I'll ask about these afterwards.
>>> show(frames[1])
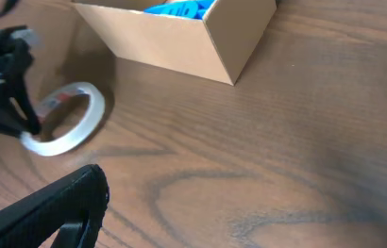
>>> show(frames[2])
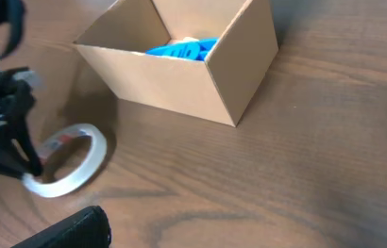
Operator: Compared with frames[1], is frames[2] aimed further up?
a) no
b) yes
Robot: b
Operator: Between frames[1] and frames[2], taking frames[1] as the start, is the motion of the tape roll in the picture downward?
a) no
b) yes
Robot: b
